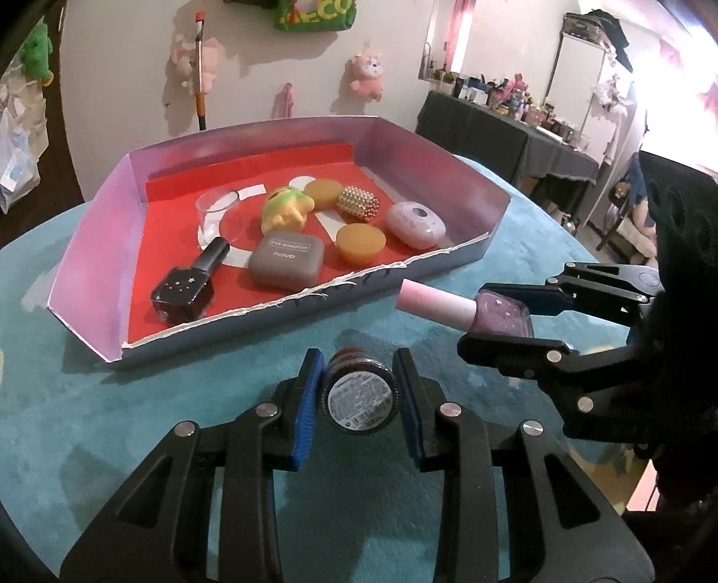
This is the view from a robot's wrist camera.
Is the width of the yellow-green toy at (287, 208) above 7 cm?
No

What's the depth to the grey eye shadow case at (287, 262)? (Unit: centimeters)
17.6 cm

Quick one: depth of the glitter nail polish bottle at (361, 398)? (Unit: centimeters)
9.7 cm

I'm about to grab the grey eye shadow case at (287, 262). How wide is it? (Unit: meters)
0.048 m

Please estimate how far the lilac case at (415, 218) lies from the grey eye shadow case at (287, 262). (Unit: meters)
0.112 m

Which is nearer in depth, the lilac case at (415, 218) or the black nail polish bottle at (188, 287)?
The black nail polish bottle

